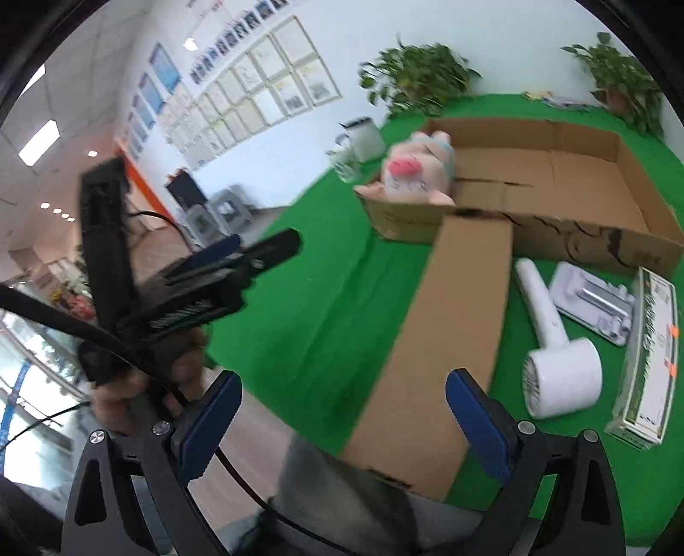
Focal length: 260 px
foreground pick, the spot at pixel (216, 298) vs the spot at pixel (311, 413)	the spot at pixel (216, 298)
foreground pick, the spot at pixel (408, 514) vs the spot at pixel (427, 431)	the spot at pixel (427, 431)
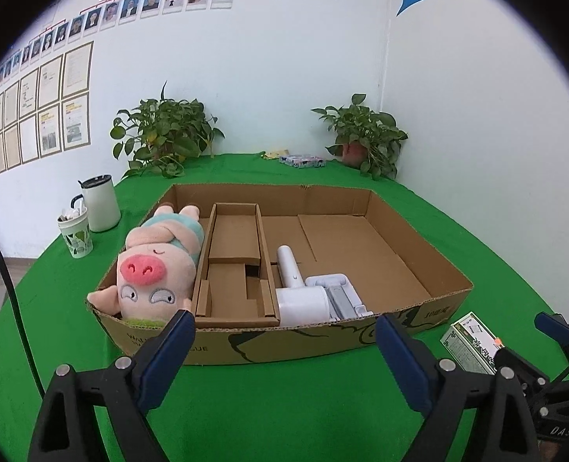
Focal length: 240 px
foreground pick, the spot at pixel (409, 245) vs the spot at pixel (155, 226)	the spot at pixel (155, 226)
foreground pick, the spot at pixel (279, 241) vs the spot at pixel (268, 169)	the spot at pixel (279, 241)
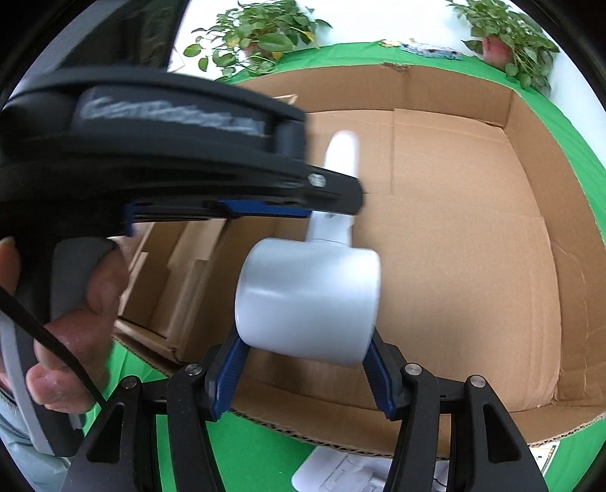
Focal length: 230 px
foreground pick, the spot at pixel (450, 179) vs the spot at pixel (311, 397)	the spot at pixel (311, 397)
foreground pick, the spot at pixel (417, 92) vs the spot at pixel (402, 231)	the spot at pixel (402, 231)
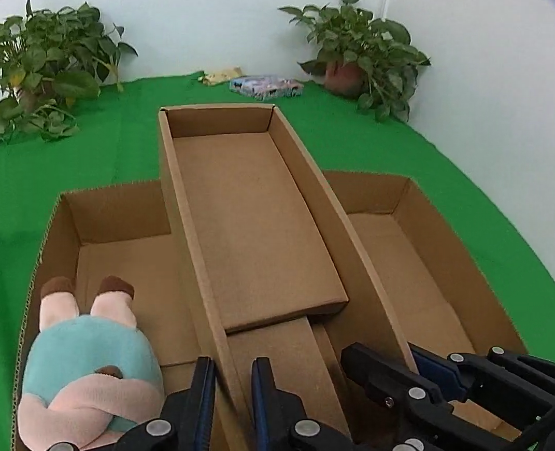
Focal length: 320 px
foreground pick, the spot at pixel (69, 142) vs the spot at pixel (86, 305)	the spot at pixel (86, 305)
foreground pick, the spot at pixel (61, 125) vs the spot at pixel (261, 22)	the spot at pixel (61, 125)
